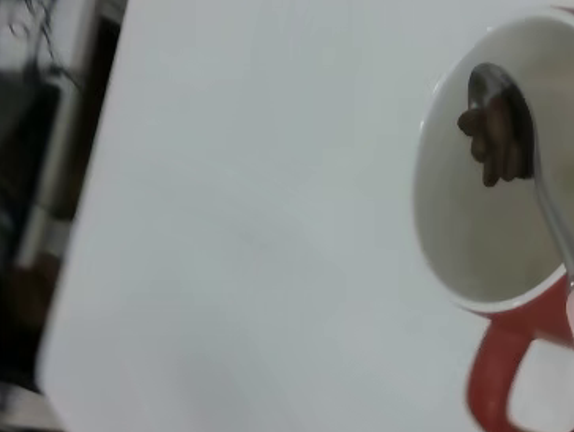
viewer distance to the spot at 190,374	58.1 cm.
spatial distance the spot at 524,369 to the spot at 453,257	10.4 cm.
camera depth of the spot at 136,334	66.7 cm.
camera range gap the spot at 331,208 over the spot at 495,212	21.1 cm.
the spot at 524,369 or the spot at 326,29 farther away	The spot at 326,29.
d(the spot at 495,212, the spot at 331,208)	21.4 cm.
